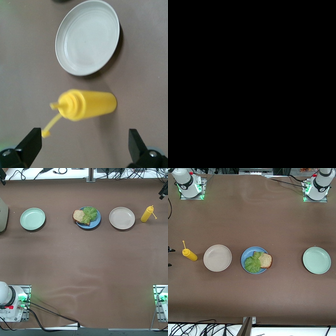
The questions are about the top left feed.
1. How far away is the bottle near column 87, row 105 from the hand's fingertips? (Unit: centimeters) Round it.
7 cm
